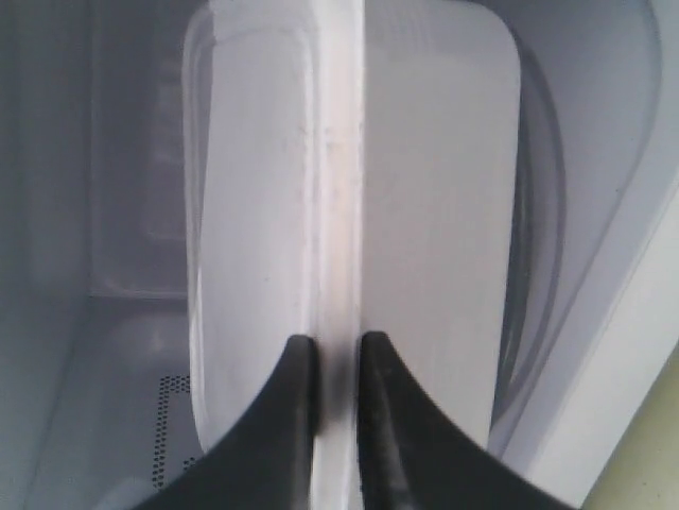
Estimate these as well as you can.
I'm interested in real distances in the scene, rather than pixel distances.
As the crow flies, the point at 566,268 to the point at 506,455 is seven centimetres.
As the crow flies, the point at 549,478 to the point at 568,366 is five centimetres.
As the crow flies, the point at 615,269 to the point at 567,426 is six centimetres.
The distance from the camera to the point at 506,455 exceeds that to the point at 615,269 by four centimetres.
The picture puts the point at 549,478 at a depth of eighteen centimetres.
